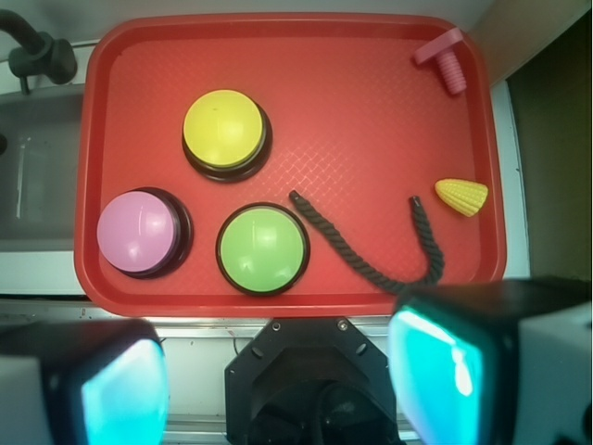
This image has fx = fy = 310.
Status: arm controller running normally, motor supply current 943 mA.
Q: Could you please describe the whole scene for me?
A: A red tray holds three round push buttons in yellow, pink and green, along with a dark rope, a small yellow corn-like piece and a pink bolt-shaped object. Part of a grey sink and a dark tap can be seen to the left of the tray. The gripper's two fingers, glowing bluish-green, come in from the bottom corners.
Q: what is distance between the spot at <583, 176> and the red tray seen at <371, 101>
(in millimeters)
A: 202 mm
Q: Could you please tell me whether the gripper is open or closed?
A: The gripper is open.
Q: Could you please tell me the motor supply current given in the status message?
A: It is 943 mA.
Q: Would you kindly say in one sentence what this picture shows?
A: The picture shows a gripper's view of a red tray with several small, colourful objects on it, next to a sink.
